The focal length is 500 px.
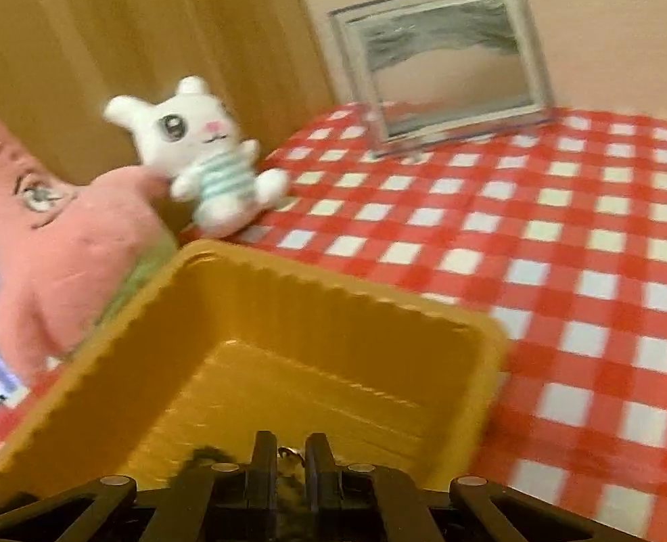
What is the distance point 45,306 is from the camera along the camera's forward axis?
34.3 cm

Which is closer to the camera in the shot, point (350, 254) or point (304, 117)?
point (350, 254)

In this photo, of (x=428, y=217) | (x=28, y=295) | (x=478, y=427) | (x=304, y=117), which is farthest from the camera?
(x=304, y=117)

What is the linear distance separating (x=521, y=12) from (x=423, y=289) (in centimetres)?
35.4

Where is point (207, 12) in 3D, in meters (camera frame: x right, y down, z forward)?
(-0.147, -0.323, 0.552)

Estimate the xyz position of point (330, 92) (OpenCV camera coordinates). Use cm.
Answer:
(-0.1, -28.0, 75.8)

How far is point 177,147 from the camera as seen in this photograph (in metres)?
0.462

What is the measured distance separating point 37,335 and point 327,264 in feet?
0.816

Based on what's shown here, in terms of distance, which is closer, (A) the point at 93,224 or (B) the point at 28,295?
(B) the point at 28,295

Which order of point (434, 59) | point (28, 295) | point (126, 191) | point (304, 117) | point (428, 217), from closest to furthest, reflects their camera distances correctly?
point (28, 295) < point (126, 191) < point (428, 217) < point (434, 59) < point (304, 117)

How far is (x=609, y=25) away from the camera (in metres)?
0.470

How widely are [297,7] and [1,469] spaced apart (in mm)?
690

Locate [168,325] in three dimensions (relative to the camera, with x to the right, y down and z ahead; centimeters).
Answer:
(-10.6, 3.4, 31.1)

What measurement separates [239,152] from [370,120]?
14.9 cm

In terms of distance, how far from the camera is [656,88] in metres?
0.479

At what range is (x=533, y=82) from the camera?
512mm

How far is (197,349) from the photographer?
13.11 inches

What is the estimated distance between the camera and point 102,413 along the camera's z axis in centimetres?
26.5

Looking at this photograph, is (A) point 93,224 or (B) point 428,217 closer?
(A) point 93,224

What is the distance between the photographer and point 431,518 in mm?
74

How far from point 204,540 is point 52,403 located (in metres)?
0.216

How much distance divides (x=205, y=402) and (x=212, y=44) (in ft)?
1.484

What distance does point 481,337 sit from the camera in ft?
0.849
